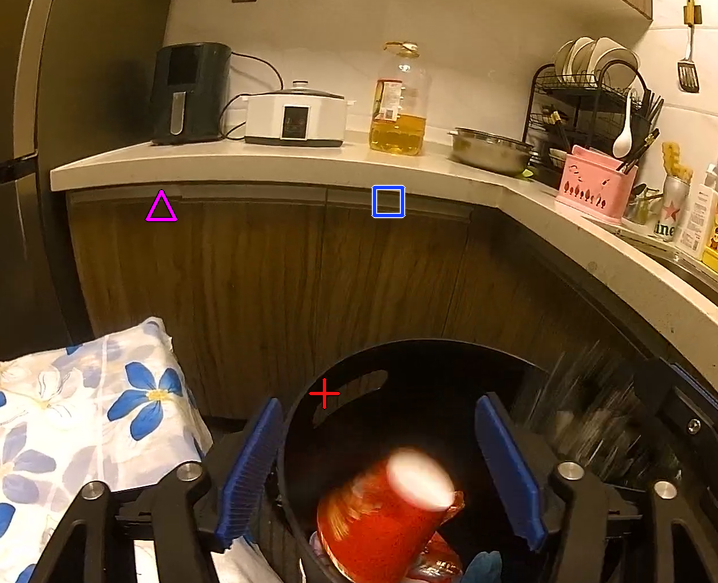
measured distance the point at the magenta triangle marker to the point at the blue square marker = 18 inches
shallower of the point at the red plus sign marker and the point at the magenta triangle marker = the point at the red plus sign marker
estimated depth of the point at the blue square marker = 26 inches
